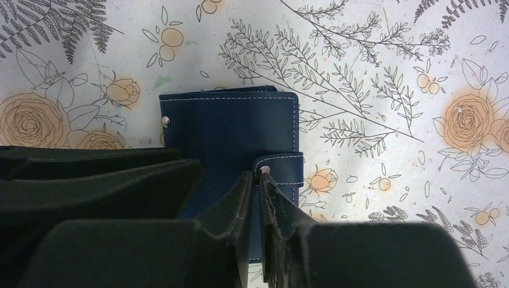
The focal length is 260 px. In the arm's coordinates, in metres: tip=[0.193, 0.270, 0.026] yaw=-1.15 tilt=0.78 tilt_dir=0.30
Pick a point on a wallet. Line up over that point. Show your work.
Wallet: at (232, 126)
Spot straight below the gripper: (255, 178)
Gap right in the image ≈ -0.012 m
Gap up in the image ≈ 0.030 m
Image right, in the arm's axes = (cos(yaw), sin(yaw)) = (cos(-1.15), sin(-1.15)) = (0.408, -0.913)
Image up, in the arm's axes = (-sin(yaw), cos(yaw)) = (0.913, 0.408)
Move = gap right × image right + gap up × image up = -0.012 × (0.408, -0.913) + 0.030 × (0.913, 0.408) = (0.022, 0.023) m
New position = tip + move = (0.193, 0.270) + (0.022, 0.023) = (0.215, 0.293) m
Length of the move = √(0.022² + 0.023²) = 0.032 m
Lined up already (within 0.02 m)? 0.032 ≥ 0.02, so no
